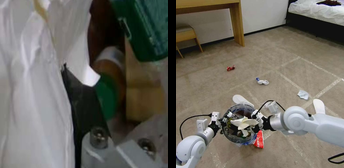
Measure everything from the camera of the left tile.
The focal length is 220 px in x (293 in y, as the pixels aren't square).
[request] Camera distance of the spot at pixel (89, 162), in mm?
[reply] about 93 millimetres
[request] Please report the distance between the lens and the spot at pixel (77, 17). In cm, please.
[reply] about 14.0 centimetres
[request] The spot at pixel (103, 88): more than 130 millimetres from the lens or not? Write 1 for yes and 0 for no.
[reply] 1
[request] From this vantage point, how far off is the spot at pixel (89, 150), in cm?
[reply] about 9.3 centimetres
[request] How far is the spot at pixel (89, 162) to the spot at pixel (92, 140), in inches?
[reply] about 0.3 inches
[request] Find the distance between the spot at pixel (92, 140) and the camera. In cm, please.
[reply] about 9.6 centimetres
